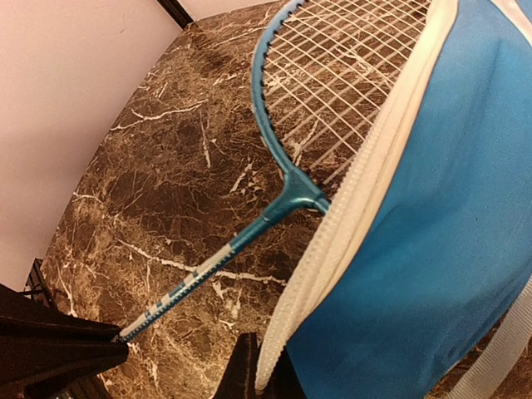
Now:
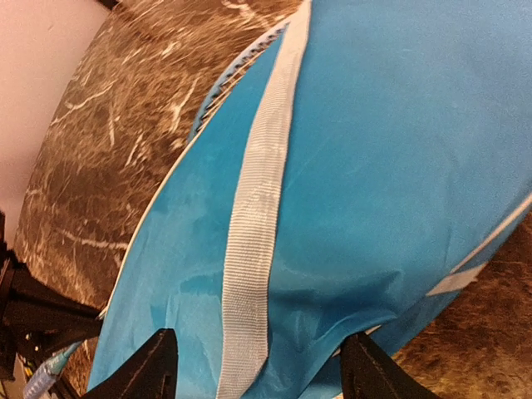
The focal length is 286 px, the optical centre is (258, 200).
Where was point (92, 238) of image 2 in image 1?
[179, 260]
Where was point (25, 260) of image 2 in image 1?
[66, 266]
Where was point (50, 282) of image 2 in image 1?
[105, 296]
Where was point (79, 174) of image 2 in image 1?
[158, 189]
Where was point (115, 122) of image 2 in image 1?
[211, 143]
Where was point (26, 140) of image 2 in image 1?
[80, 141]
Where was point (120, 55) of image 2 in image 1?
[209, 75]
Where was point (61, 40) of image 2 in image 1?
[131, 46]
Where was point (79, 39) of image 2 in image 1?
[148, 49]
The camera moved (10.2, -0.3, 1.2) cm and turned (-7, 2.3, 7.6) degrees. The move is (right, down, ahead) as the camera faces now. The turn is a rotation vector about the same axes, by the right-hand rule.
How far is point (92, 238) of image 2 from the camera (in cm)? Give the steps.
Match in image 1: (179, 260)
Lens distortion: too large to triangulate
Estimated depth ≈ 29.4 cm
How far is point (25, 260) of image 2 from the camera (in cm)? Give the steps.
Match in image 1: (66, 266)
Lens distortion: too large to triangulate
Estimated depth ≈ 41.3 cm
